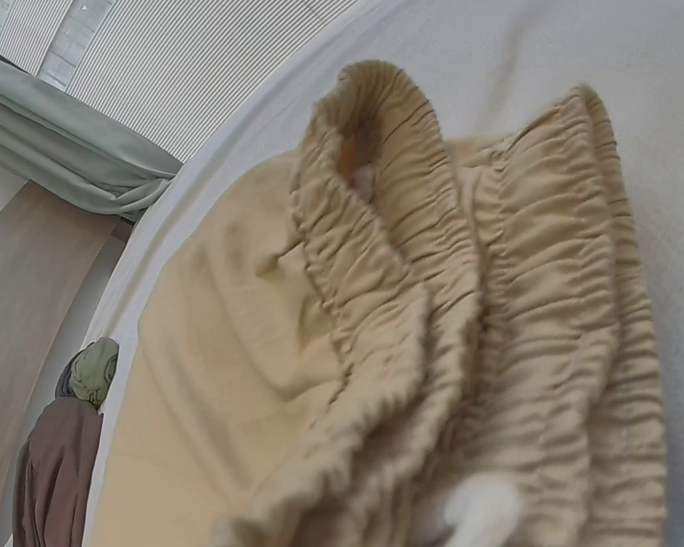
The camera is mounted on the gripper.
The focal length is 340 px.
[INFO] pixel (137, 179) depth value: 1176 mm
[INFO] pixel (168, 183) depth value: 1211 mm
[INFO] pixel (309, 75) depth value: 462 mm
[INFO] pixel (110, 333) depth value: 546 mm
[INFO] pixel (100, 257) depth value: 1139 mm
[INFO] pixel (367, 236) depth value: 106 mm
